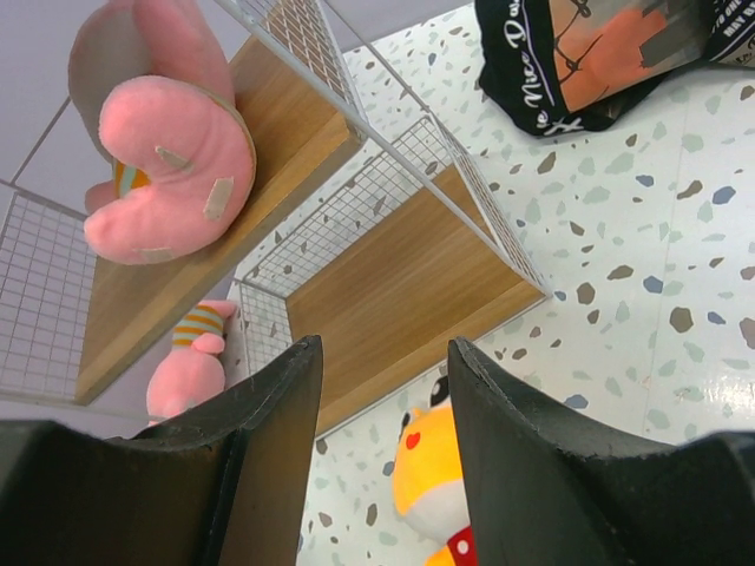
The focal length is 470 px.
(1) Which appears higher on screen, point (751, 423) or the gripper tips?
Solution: the gripper tips
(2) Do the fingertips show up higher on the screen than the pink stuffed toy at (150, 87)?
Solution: no
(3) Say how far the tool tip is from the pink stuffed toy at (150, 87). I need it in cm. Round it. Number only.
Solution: 14
